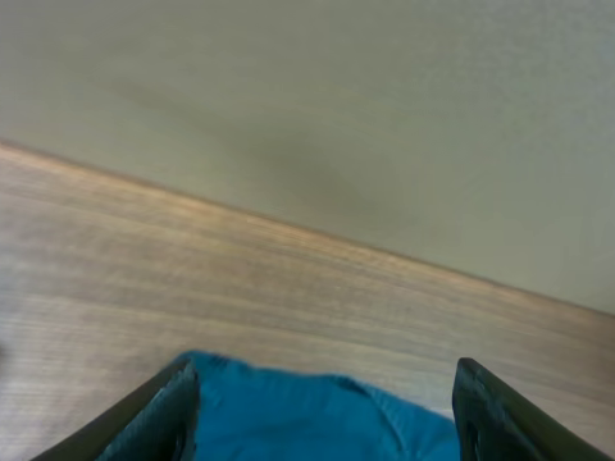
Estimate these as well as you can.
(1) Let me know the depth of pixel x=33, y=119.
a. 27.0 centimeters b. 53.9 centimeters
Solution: a.
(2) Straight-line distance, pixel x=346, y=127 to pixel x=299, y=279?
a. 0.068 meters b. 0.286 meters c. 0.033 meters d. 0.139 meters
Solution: d.
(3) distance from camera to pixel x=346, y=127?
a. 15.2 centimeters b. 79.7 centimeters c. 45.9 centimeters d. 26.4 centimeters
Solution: d.
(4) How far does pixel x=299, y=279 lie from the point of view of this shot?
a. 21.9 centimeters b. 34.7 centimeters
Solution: b.
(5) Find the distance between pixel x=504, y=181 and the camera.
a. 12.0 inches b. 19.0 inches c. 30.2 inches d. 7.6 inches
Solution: a.
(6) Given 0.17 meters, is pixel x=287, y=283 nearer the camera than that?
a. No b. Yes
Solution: a.
